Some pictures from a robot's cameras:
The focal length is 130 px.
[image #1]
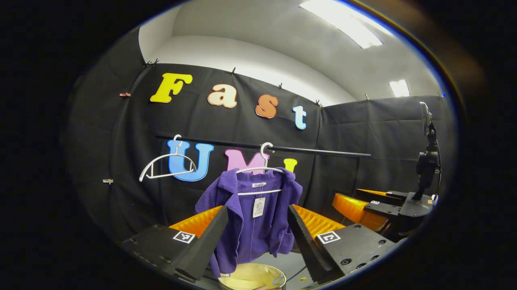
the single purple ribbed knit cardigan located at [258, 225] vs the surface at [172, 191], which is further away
the surface at [172, 191]
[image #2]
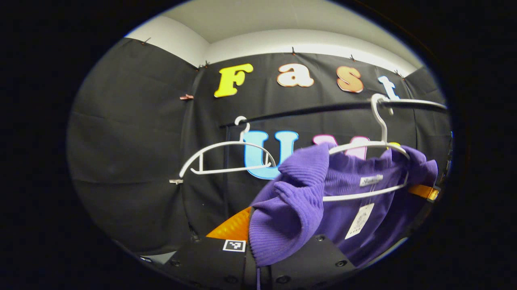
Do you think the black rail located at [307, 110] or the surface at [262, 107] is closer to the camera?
the black rail located at [307, 110]
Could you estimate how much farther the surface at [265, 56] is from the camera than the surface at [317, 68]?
12.3 cm
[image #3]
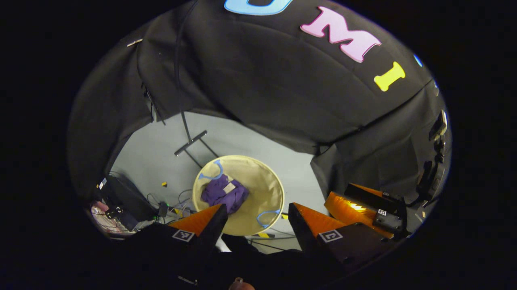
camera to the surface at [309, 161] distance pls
117.8 cm
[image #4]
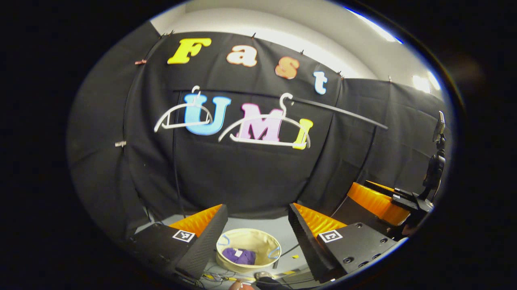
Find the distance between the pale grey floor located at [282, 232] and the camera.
107.8 cm
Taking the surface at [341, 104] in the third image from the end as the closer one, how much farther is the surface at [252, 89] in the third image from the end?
62.0 cm
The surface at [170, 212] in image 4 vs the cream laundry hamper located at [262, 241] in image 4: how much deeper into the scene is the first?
33.0 cm
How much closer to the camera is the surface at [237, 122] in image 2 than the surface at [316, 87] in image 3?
14.9 cm
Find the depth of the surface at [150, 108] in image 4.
64.7 cm
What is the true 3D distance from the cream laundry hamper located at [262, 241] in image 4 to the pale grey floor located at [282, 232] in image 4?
61.9 cm
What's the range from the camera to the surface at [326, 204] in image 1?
104.0 cm
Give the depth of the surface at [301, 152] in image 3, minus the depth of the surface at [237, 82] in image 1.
17.5 cm
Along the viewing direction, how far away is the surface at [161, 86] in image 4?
63.1 cm
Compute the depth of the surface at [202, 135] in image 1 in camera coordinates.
87.7 cm
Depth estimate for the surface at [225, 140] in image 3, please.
102.0 cm
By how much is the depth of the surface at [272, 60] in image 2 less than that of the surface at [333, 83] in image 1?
116.3 cm
